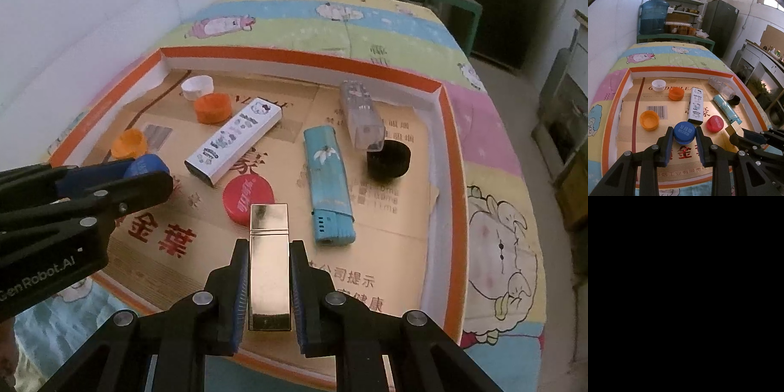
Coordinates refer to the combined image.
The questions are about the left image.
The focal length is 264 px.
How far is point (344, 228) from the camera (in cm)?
13.5
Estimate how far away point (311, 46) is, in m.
0.29
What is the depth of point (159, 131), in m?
0.20
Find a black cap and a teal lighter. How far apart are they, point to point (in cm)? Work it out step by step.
Black cap: pixel (388, 158), depth ≈ 15.7 cm
Teal lighter: pixel (328, 181), depth ≈ 15.2 cm
Gap across the image ≈ 4.4 cm
Depth gap = 15.7 - 15.2 = 0.5 cm
Distance = √(gap across the image² + depth gap²) = √(4.4² + 0.5²) = 4.4 cm
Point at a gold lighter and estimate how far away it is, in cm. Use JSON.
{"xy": [269, 262], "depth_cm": 11.1}
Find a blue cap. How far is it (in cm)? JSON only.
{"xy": [148, 162], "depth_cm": 14.9}
